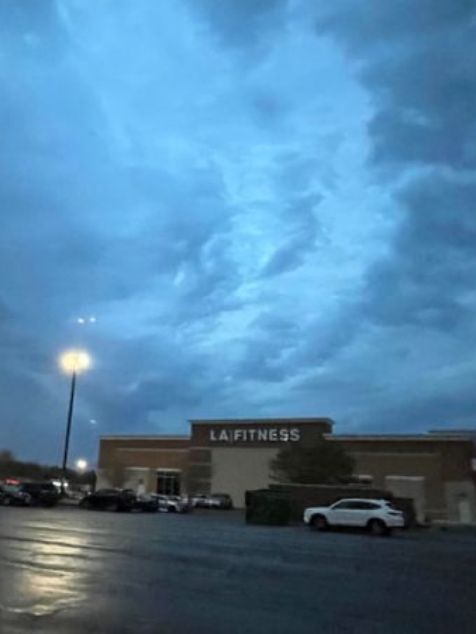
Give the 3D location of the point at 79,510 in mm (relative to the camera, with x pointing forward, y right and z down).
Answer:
(38672, -9874, 12131)

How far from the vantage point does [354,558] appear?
52.9 ft

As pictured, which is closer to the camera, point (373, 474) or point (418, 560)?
point (418, 560)

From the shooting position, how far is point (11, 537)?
49.9ft

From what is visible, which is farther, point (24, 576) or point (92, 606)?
point (24, 576)

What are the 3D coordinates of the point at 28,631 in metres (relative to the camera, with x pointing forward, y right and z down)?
(5.78, -1.96, 2.97)

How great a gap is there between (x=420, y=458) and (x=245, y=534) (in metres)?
48.4

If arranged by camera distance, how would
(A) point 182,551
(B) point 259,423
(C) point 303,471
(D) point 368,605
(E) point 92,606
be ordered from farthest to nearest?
(B) point 259,423 → (C) point 303,471 → (A) point 182,551 → (D) point 368,605 → (E) point 92,606

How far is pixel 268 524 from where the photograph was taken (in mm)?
37091

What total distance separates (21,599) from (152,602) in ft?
5.22

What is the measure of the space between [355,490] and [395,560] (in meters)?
27.4

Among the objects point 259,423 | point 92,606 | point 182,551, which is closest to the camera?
point 92,606

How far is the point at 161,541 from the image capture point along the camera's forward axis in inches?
681

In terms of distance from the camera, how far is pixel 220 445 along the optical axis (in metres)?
77.2

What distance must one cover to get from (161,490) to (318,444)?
2575 cm

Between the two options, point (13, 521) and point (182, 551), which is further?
point (13, 521)

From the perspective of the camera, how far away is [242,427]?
253 feet

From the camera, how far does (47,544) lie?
549 inches

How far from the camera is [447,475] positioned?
67110mm

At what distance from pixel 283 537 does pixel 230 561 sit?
11.5 m

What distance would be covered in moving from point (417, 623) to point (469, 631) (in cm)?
55

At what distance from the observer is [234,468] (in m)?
75.8

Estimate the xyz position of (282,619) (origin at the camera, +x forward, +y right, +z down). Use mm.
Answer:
(7415, 466, 3444)
